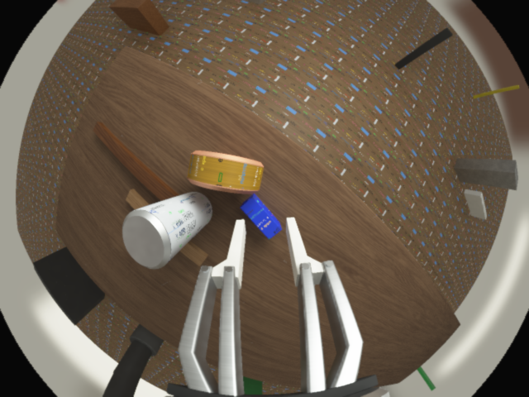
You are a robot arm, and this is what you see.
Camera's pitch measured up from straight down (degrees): 8
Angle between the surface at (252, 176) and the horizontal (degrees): 53
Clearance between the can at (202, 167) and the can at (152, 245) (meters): 0.020
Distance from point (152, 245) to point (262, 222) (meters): 0.131
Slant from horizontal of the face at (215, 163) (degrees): 3
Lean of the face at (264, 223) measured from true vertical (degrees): 90
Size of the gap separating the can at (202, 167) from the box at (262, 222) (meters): 0.006
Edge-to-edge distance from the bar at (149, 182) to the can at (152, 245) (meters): 0.005
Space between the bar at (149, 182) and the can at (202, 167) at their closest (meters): 0.049
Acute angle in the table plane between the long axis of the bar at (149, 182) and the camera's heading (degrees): 48
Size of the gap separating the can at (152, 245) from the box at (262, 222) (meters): 0.044
